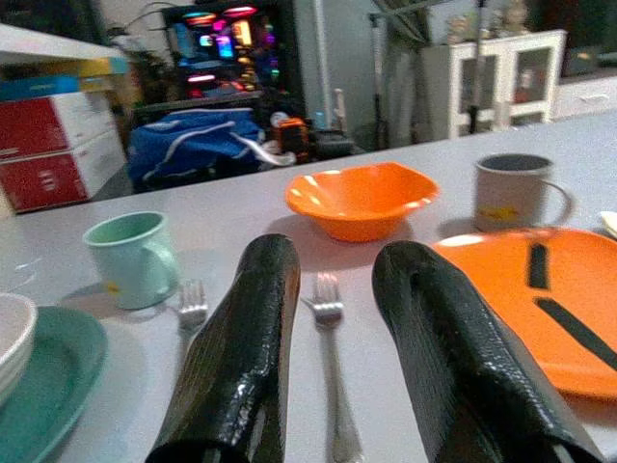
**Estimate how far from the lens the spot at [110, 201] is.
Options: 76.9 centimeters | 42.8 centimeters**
76.9 centimeters

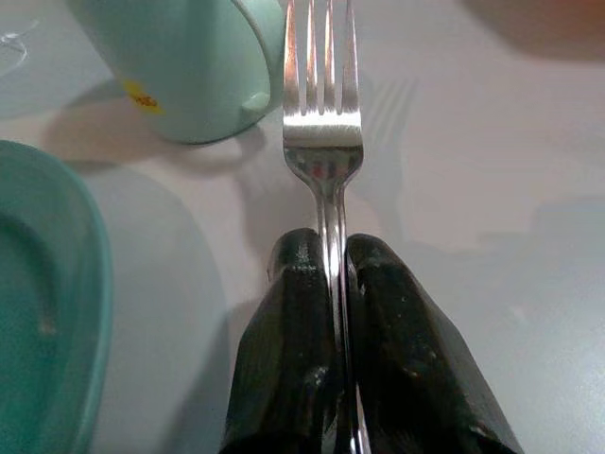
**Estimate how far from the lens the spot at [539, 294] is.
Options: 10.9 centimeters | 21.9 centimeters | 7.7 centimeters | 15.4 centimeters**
10.9 centimeters

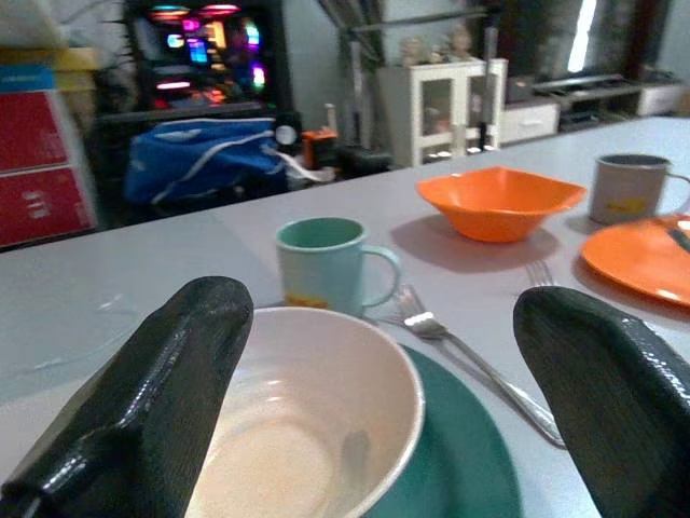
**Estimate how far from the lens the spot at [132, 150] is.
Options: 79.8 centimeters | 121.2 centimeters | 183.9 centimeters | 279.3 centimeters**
79.8 centimeters

